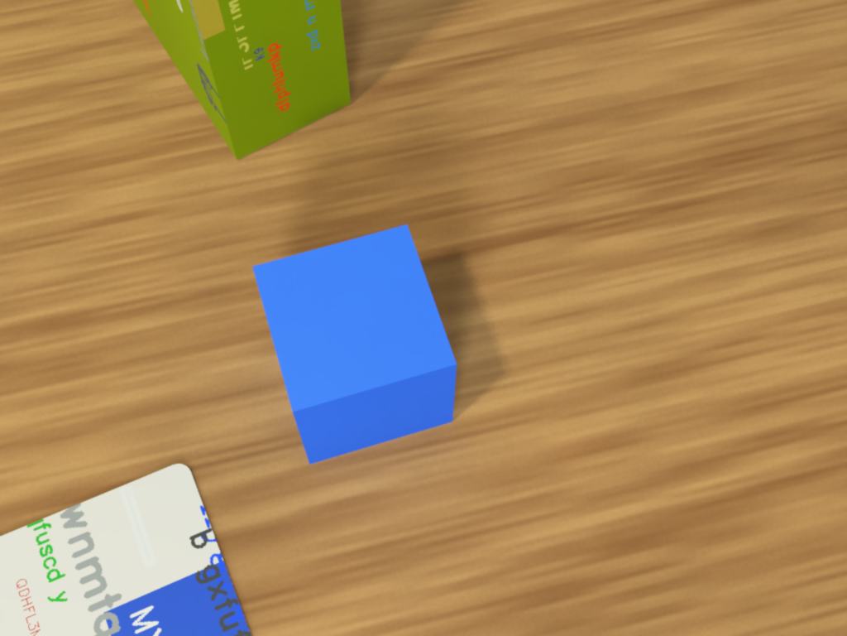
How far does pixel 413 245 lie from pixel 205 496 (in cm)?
7.5

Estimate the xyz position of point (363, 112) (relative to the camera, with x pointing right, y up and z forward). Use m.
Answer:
(-0.016, 0.056, 0.287)

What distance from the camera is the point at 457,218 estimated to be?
0.272 meters

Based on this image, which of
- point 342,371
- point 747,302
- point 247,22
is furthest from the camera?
point 747,302

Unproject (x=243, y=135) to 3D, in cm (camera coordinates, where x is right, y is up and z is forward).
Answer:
(-4.7, 4.7, 27.2)

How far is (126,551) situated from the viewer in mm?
235

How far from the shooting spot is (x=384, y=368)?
0.216 metres

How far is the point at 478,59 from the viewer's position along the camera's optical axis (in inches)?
11.60

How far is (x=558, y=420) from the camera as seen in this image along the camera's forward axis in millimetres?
249

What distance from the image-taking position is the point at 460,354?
25.6cm

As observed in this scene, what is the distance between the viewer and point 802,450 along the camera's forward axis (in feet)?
0.805

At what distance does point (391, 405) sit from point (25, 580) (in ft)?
0.296

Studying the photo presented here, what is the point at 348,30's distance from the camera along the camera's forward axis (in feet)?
0.981

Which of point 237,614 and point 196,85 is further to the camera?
point 196,85

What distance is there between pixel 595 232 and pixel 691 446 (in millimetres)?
61

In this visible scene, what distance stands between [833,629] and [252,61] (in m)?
0.184

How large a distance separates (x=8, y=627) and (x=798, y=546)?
0.175 metres

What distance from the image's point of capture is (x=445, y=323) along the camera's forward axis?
0.852 ft

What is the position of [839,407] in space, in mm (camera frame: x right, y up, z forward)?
(99, -21, 250)

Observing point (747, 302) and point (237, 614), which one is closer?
point (237, 614)

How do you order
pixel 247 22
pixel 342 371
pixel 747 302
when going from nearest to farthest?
1. pixel 342 371
2. pixel 247 22
3. pixel 747 302

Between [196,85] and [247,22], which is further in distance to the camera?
[196,85]

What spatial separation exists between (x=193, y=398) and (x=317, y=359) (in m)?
0.048
